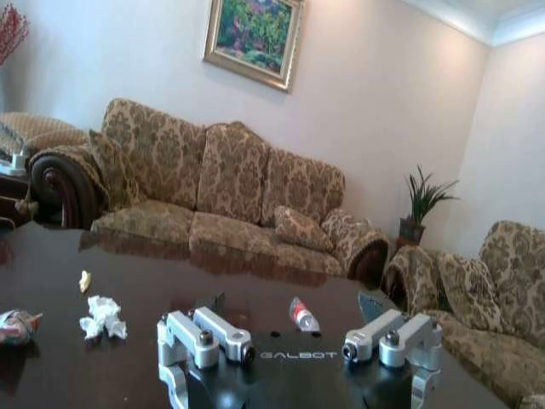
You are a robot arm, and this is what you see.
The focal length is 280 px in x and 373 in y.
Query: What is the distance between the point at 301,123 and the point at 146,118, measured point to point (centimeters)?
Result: A straight line from the point at 301,123 to the point at 146,118 would be 142.1 centimeters long.
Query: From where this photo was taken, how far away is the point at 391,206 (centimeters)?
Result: The point at 391,206 sits 315.1 centimeters from the camera.
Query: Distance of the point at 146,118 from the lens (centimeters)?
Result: In camera coordinates, the point at 146,118 has a depth of 217.6 centimeters.
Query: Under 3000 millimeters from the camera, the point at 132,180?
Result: yes
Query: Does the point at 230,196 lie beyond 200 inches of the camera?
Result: no
